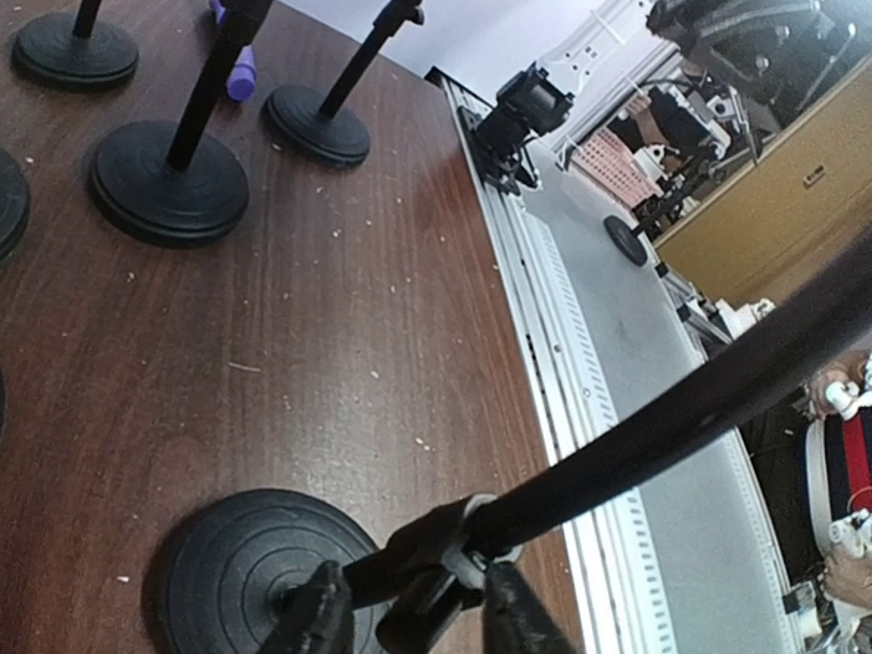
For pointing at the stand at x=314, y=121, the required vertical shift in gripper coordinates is up.
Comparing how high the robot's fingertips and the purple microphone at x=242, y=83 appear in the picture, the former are lower.
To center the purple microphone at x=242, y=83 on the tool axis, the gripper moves 6.1 inches to the left and 4.9 inches up.
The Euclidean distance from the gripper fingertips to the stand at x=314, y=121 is 16.2 inches.
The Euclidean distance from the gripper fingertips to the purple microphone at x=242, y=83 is 16.5 inches.
